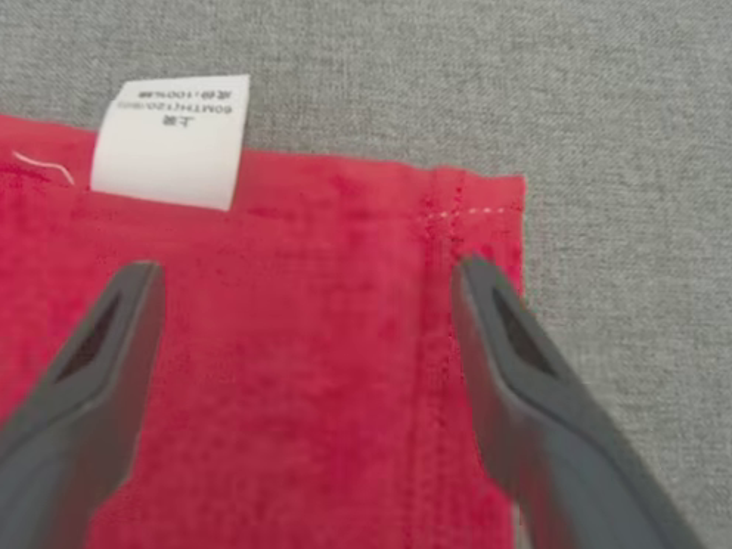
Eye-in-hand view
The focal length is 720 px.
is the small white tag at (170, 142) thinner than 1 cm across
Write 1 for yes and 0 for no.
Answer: 0
